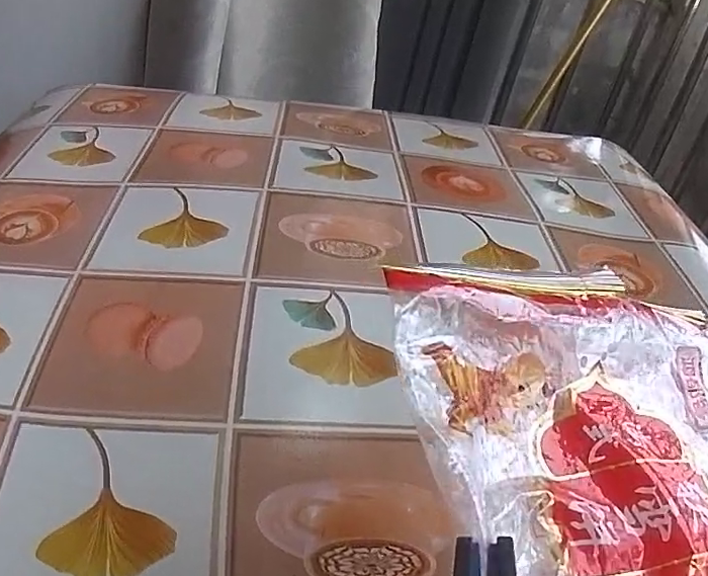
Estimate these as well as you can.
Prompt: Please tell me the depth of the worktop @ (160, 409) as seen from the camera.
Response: 24.5 cm

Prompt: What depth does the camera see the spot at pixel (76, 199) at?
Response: 37.0 cm

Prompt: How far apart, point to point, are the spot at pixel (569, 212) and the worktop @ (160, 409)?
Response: 33.7 cm

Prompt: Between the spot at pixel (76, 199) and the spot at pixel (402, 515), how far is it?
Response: 28.7 cm

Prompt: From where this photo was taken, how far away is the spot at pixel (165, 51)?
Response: 76.1 cm

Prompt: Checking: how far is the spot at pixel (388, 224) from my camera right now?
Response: 38.9 cm

